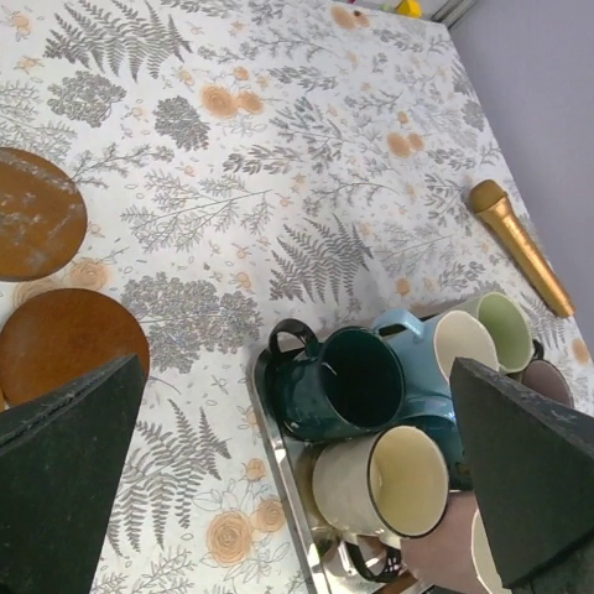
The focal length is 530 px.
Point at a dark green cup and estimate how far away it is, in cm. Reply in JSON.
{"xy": [326, 408], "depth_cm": 42.0}
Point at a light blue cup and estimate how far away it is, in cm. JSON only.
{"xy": [442, 339], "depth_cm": 47.5}
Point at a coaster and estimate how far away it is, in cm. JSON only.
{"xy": [4, 201], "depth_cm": 40.1}
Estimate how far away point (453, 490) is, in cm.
47.1
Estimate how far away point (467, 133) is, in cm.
82.1
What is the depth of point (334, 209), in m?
0.61
